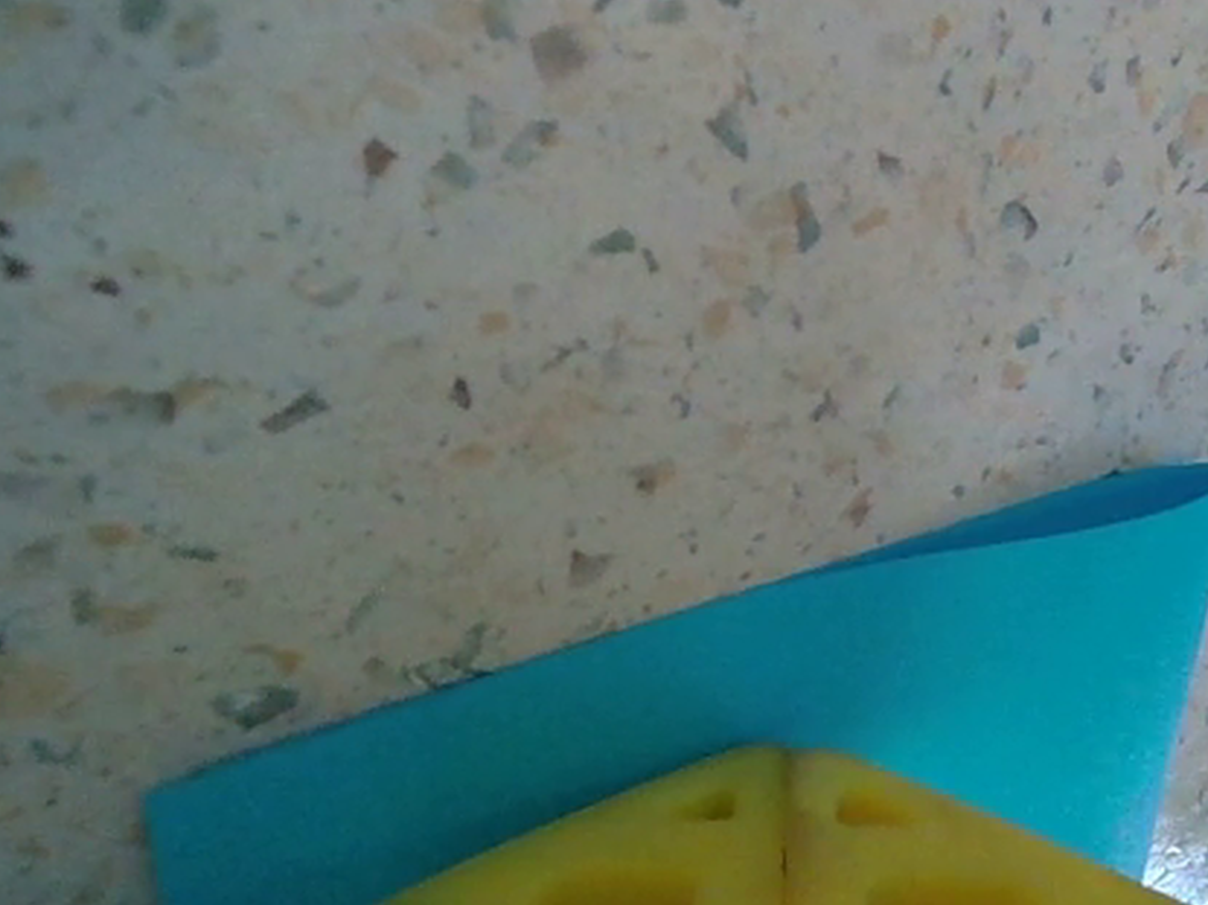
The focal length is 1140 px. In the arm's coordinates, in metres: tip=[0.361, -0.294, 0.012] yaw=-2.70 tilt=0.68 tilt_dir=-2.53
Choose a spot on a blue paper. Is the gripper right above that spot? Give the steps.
Blue paper: at (996, 659)
Spot straight below the gripper: (772, 803)
Gap right in the picture: about 0.025 m
Gap up in the picture: about 0.005 m
Picture right, in the arm's axes = (cos(yaw), sin(yaw)) = (cos(-2.70), sin(-2.70)) = (-0.904, -0.427)
Picture up, in the arm's axes = (-sin(yaw), cos(yaw)) = (0.427, -0.904)
Move = gap right * picture right + gap up * picture up = 0.025 * (-0.904, -0.427) + 0.005 * (0.427, -0.904) = (-0.020, -0.015) m
New position = tip + move = (0.361, -0.294) + (-0.020, -0.015) = (0.341, -0.309) m
Distance to move = sqrt((-0.020)^2 + (-0.015)^2) = 0.025 m
Lined up (within 0.02 m)? 0.025 >= 0.02, so no
